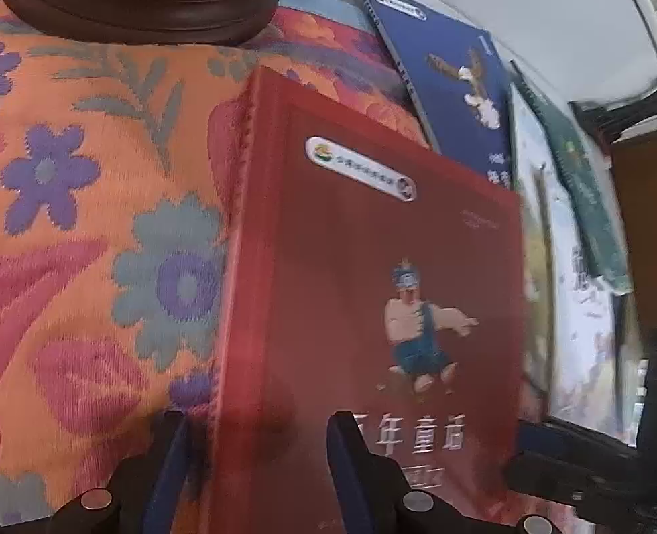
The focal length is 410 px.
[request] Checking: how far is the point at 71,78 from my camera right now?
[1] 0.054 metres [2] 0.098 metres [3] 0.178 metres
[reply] [2] 0.098 metres
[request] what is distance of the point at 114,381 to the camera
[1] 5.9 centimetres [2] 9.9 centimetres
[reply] [2] 9.9 centimetres
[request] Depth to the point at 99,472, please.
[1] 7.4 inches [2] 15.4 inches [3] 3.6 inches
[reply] [3] 3.6 inches
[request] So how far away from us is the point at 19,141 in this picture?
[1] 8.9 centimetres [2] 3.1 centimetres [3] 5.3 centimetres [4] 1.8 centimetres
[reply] [1] 8.9 centimetres
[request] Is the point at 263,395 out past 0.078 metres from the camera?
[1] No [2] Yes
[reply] [2] Yes
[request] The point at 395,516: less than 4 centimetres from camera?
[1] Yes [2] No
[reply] [2] No
